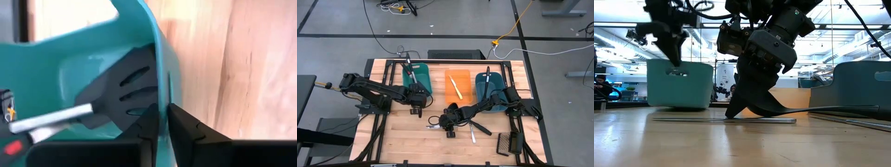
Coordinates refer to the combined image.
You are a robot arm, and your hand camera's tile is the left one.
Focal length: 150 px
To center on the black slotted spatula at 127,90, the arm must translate left.
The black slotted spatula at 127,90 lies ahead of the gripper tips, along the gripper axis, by 8.8 cm.
